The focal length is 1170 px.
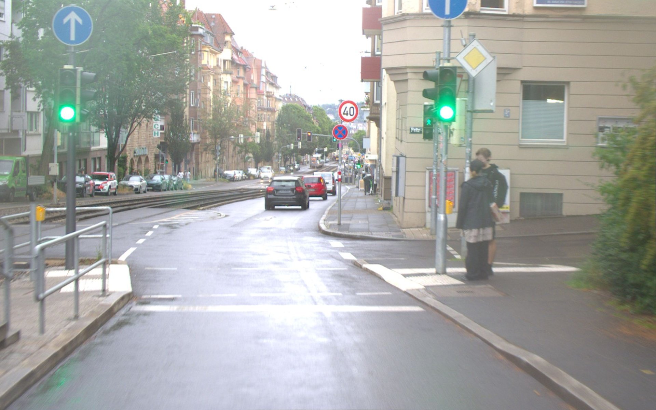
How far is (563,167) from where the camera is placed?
29.0 metres

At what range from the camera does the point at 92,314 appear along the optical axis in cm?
1255

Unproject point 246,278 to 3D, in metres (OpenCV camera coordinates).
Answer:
(-1.14, 1.11, 16.92)

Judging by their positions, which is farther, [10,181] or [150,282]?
[10,181]

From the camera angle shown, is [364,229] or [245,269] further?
[364,229]

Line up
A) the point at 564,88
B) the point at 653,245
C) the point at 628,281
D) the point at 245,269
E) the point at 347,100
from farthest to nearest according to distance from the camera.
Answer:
the point at 564,88, the point at 347,100, the point at 245,269, the point at 628,281, the point at 653,245

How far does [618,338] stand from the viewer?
414 inches

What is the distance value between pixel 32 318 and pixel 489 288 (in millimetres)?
5981

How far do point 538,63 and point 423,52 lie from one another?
2858 mm

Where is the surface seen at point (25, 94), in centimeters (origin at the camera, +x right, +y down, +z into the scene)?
(-1592, -562, 6203)

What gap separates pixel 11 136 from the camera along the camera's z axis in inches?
2812

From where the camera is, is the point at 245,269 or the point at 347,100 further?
the point at 347,100

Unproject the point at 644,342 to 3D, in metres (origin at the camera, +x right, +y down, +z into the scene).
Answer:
(2.79, 1.23, 10.26)

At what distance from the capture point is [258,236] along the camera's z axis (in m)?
26.6

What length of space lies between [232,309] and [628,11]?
18655 mm

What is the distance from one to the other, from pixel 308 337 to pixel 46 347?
2571 mm

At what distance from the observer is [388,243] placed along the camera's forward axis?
2491 cm

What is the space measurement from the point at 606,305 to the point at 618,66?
16.8 m

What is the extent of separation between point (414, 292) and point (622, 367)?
661 cm

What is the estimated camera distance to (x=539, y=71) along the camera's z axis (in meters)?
28.9

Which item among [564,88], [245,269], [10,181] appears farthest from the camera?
[10,181]

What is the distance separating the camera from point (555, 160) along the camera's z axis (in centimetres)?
2901

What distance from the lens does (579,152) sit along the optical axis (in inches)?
1140
